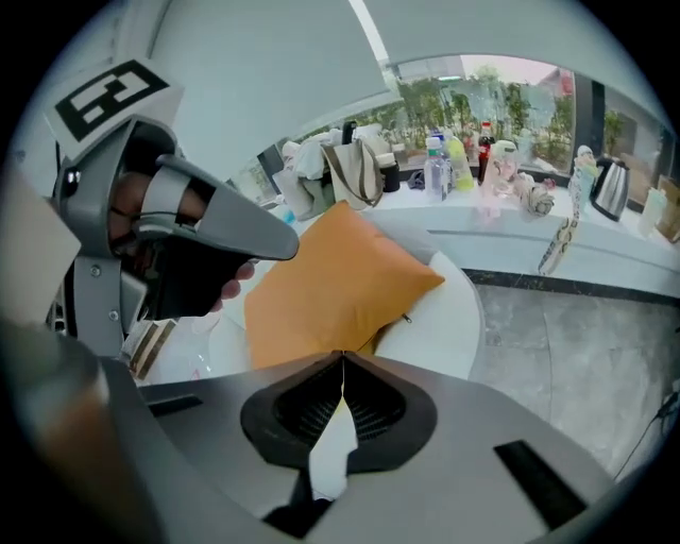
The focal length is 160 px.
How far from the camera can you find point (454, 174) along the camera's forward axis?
450 mm

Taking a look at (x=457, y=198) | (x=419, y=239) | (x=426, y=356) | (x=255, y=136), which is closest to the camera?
(x=426, y=356)

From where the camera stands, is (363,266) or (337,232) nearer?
(363,266)

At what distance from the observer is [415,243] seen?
1.237ft

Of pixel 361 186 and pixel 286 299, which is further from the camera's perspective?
pixel 361 186

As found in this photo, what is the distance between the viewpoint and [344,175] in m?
0.50

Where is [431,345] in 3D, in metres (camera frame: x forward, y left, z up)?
(0.255, -0.161, -0.138)

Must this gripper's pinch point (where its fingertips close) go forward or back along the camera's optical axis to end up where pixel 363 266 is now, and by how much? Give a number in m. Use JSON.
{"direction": "forward", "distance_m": 0.227}

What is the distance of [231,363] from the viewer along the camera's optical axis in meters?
0.46

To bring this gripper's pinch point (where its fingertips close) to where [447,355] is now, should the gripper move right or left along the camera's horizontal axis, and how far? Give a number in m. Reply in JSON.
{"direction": "right", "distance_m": 0.190}

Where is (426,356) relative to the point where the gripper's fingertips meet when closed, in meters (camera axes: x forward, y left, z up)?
(0.145, -0.157, -0.103)

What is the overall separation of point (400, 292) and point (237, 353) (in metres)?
0.59

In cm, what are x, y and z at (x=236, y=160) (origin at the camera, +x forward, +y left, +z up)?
(86.9, 74.9, 76.6)

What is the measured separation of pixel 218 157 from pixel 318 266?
4.370 feet

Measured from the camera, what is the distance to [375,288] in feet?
1.00

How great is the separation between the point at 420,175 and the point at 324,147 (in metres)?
0.41

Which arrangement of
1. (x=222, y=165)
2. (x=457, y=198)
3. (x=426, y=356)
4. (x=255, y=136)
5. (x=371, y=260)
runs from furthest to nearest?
(x=222, y=165) → (x=255, y=136) → (x=457, y=198) → (x=371, y=260) → (x=426, y=356)

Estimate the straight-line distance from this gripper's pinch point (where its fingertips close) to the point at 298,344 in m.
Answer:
0.29

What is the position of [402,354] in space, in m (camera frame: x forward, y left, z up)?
(0.281, -0.114, -0.164)

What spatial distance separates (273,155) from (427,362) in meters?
1.25

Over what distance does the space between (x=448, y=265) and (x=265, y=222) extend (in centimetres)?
37.0

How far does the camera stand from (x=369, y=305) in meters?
0.30

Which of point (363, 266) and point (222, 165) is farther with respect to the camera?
point (222, 165)

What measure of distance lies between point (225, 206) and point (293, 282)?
368mm

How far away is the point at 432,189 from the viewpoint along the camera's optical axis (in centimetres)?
46.4

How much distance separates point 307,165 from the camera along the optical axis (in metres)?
0.52

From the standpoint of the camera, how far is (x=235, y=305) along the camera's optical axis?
0.60 meters
